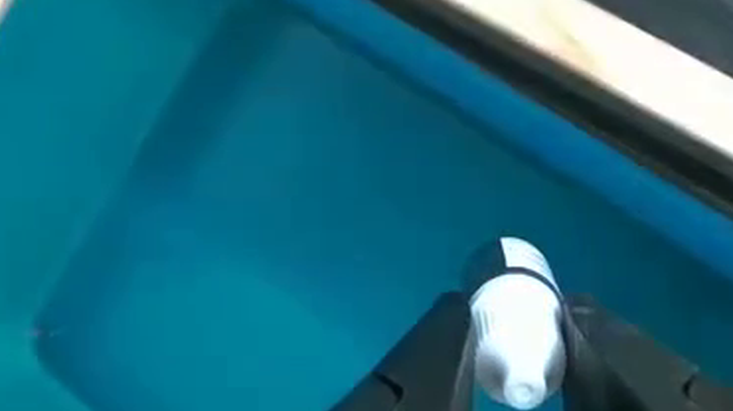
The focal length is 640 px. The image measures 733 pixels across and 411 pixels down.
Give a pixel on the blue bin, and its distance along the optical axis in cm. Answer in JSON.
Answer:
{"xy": [214, 168], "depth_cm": 24.6}

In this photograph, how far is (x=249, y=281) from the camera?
238mm

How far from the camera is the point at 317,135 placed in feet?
0.76

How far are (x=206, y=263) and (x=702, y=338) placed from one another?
172mm

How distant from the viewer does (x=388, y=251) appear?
0.722ft

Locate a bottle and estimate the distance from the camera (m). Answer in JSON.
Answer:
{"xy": [518, 336], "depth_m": 0.092}

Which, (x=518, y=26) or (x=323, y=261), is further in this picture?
(x=323, y=261)

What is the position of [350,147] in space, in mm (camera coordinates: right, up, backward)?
(-5, 20, -228)

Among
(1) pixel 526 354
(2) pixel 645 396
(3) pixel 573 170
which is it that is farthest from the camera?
(3) pixel 573 170

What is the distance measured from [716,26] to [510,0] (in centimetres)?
37.1

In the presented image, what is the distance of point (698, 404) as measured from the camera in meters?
0.06

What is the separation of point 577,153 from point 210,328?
15.3 centimetres

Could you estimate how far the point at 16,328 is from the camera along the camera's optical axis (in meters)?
0.26

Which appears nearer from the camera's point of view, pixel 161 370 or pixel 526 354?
pixel 526 354

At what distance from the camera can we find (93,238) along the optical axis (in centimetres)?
26.2

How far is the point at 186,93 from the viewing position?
0.25 m

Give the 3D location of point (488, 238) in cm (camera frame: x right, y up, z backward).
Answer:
(4.1, -1.1, -20.8)

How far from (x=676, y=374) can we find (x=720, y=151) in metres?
0.13

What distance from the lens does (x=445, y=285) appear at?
0.695 ft
